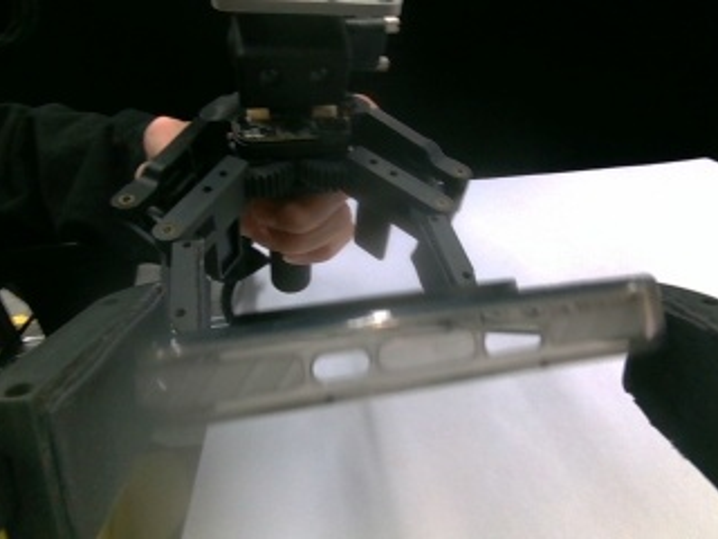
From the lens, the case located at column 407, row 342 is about 6.2 cm away.
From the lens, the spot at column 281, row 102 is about 18.8 cm away.
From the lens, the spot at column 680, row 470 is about 22.6 cm away.
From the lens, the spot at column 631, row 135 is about 115.5 cm away.
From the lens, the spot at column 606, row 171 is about 52.4 cm away.
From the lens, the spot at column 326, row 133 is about 19.4 cm away.
